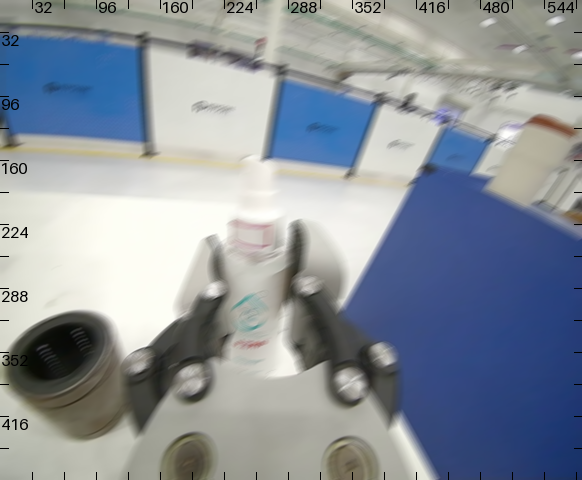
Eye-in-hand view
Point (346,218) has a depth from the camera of 2.06 metres.
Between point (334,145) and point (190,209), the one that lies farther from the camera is point (334,145).
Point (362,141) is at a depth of 3.12 metres.
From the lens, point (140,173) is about 2.04 metres away.
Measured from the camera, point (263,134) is 2.72 metres away.
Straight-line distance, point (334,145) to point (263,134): 1.02 metres.
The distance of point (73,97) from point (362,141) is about 3.39 metres.
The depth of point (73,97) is 2.02 metres.
